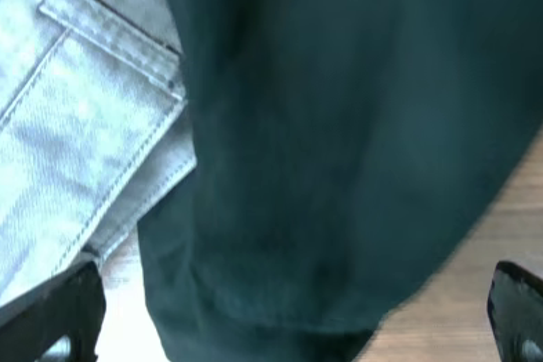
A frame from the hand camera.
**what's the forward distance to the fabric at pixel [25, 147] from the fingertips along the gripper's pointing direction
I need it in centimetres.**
4.1 cm

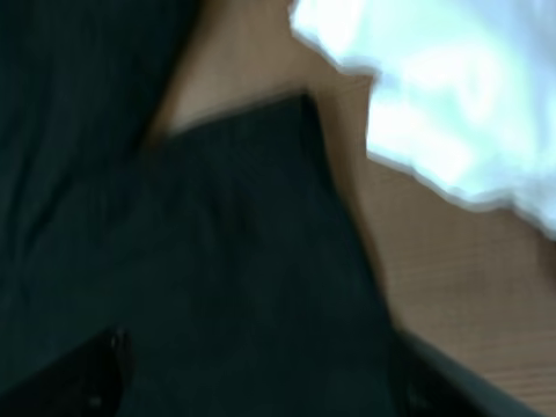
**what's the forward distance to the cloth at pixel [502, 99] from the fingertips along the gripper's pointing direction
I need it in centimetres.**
9.8 cm

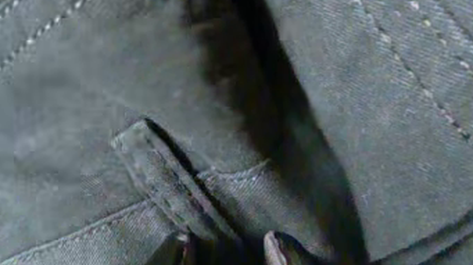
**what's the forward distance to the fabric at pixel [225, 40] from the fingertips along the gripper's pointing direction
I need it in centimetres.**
1.5 cm

